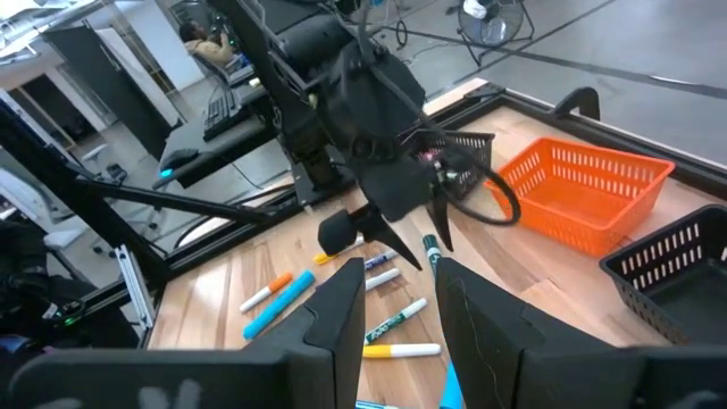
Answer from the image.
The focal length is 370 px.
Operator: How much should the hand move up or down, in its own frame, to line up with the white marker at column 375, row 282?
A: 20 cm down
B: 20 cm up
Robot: A
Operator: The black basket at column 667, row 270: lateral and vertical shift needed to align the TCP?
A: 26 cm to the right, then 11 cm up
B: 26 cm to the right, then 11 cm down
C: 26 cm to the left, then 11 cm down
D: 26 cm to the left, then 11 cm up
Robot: B
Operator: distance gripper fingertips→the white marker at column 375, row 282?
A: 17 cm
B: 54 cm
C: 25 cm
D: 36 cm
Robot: D
